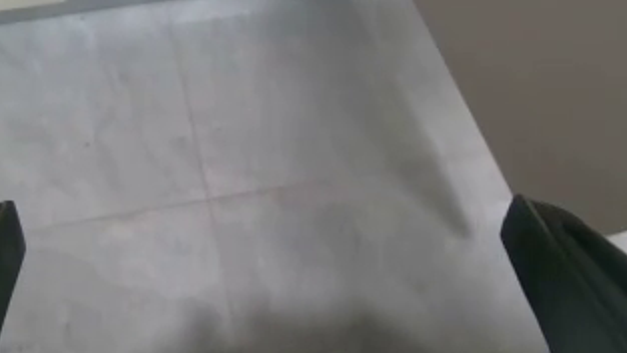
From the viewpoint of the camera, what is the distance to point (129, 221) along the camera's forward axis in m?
0.780

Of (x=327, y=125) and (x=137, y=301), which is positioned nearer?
(x=137, y=301)

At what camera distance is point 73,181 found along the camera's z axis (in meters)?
0.777

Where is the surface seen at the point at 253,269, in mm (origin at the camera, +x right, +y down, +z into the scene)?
(-76, 114, 800)

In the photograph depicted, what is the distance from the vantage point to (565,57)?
0.650m

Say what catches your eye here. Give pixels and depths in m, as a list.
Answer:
- floor (181, 141): 0.827 m

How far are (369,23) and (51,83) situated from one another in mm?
432

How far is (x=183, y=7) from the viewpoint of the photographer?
0.883 meters

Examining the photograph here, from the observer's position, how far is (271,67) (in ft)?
2.911

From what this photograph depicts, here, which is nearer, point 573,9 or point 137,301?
point 573,9

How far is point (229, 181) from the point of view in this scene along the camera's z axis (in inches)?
32.59

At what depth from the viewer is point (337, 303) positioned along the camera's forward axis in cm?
81.3

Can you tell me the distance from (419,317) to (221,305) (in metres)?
0.248

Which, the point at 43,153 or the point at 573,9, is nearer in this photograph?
the point at 573,9

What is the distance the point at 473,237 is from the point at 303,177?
0.233 meters

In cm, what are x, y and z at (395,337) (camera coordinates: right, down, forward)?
(9.8, 19.9, 81.7)

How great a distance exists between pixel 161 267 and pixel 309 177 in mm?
221

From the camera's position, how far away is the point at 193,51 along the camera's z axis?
86.6 centimetres
